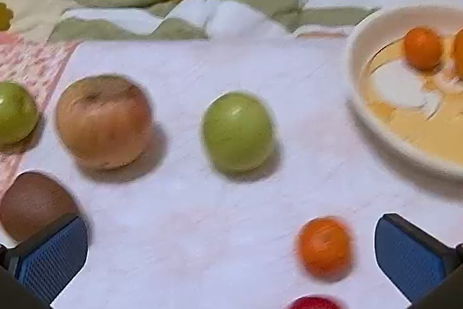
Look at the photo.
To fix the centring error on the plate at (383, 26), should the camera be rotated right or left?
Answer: Right
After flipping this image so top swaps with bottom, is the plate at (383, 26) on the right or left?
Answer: Right
